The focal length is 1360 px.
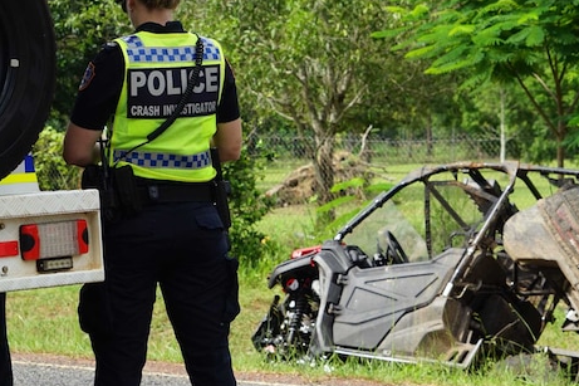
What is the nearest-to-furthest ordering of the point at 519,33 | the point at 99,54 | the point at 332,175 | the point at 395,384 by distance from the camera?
the point at 99,54, the point at 395,384, the point at 519,33, the point at 332,175

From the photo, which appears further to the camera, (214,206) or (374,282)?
(374,282)

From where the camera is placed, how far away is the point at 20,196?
4381mm

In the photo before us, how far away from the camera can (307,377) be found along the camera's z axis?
975 cm

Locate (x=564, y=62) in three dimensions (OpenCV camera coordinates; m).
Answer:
(3.16, -1.50, 15.51)

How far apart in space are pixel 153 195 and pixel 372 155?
57.9ft

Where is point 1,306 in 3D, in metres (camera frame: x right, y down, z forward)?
(-1.02, 0.40, 4.91)

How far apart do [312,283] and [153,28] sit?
19.8 ft

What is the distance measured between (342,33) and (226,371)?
17784mm

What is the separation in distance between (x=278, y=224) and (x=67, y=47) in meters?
10.9

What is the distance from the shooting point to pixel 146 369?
1061cm

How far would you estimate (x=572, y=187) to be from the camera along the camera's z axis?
1000 centimetres

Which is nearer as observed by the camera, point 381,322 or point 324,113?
point 381,322

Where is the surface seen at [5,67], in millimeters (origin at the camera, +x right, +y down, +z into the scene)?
(-906, -401, 4430)

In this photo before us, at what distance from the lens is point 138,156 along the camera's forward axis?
4.95 m

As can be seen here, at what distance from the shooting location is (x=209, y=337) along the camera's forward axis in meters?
5.05

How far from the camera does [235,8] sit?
72.8 ft

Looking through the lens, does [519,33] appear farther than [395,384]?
Yes

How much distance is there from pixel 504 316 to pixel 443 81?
52.3 feet

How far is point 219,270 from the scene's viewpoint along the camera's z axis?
508cm

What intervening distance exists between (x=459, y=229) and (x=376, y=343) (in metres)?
1.73

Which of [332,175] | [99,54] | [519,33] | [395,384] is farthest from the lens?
[332,175]

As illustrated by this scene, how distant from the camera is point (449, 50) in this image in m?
15.7
